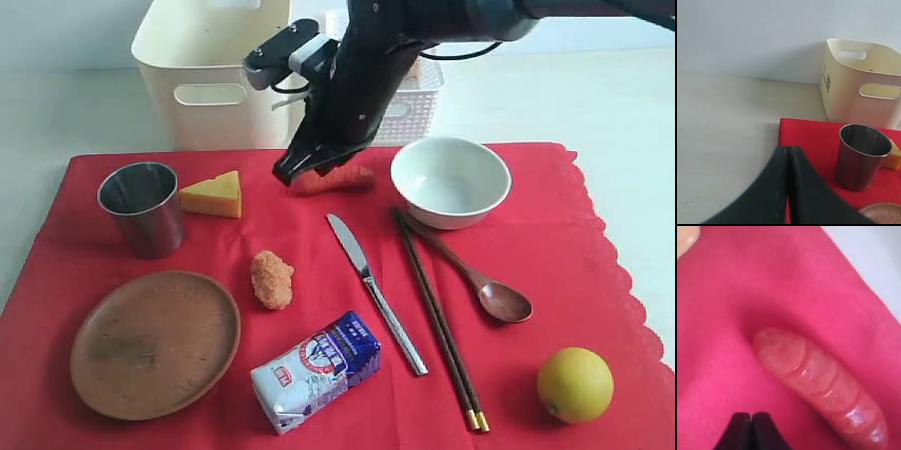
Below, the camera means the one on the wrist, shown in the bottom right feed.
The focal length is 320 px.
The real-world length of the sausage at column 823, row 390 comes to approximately 92 mm.
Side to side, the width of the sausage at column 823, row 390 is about 28 mm.
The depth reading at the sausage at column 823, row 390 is 170 mm.
